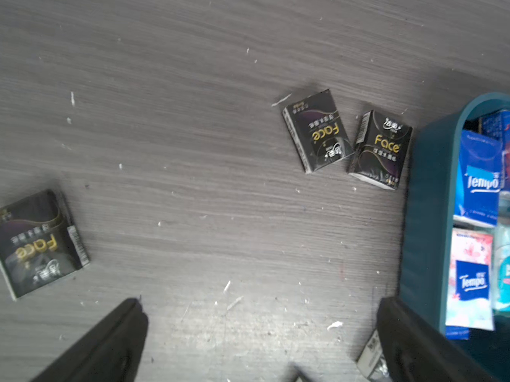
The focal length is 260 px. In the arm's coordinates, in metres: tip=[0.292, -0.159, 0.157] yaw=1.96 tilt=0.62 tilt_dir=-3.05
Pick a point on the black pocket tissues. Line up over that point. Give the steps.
Black pocket tissues: pixel (318, 132)
Spot straight below the gripper: (223, 247)
Error right in the image ≈ 0.084 m
Error up in the image ≈ 0.099 m
Image right, in the arm's axes = (cos(yaw), sin(yaw)) = (cos(1.96), sin(1.96)) = (-0.379, 0.925)
Image up, in the arm's axes = (-sin(yaw), cos(yaw)) = (-0.925, -0.379)
Move = error right × image right + error up × image up = 0.084 × (-0.379, 0.925) + 0.099 × (-0.925, -0.379) = (-0.123, 0.040) m
Target = tip + move = (0.292, -0.159) + (-0.123, 0.040) = (0.169, -0.119) m
Length of the move = √((-0.123)² + 0.040²) = 0.129 m
Already lined up (within 0.02 m)? 0.129 ≥ 0.02, so no
